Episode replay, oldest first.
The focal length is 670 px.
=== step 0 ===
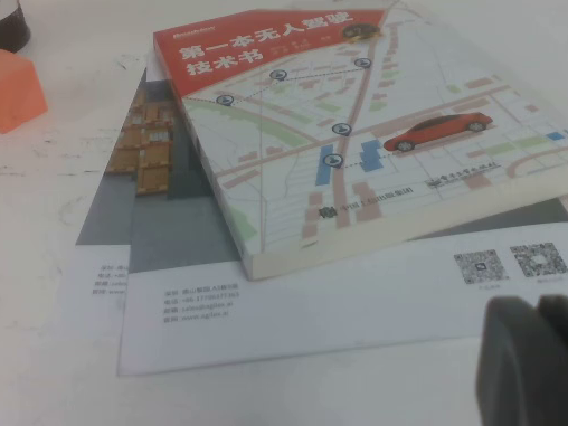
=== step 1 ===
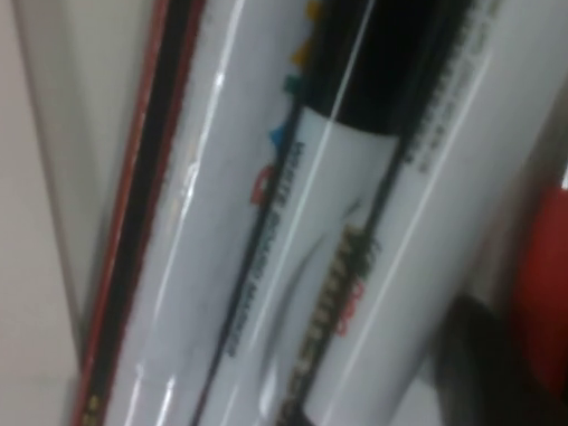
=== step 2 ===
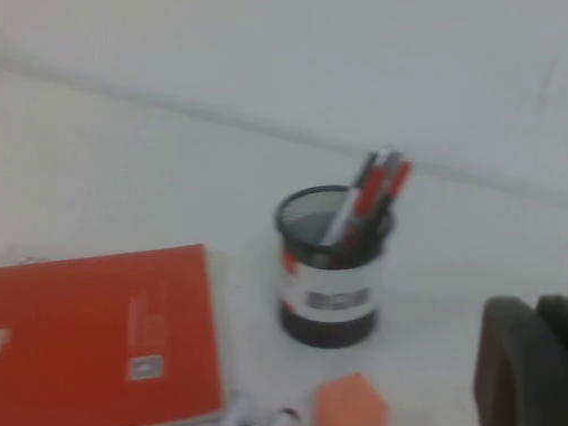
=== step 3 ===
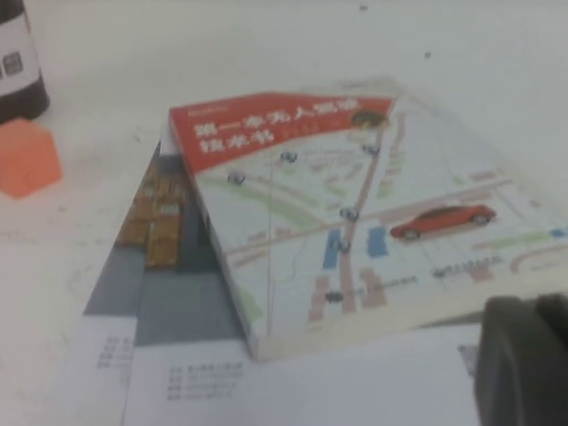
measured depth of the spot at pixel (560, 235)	35.1 centimeters
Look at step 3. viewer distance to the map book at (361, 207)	38.0 centimeters
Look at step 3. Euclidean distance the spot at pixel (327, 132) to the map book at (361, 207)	9.6 centimeters
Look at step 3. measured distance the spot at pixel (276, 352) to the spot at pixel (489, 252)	12.0 centimeters
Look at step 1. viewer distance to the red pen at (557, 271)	11.1 centimeters
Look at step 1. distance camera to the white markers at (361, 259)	9.8 centimeters
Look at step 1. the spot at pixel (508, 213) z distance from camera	11.6 centimeters
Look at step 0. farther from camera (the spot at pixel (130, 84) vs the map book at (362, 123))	the spot at pixel (130, 84)
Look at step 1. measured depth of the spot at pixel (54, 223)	11.5 centimeters
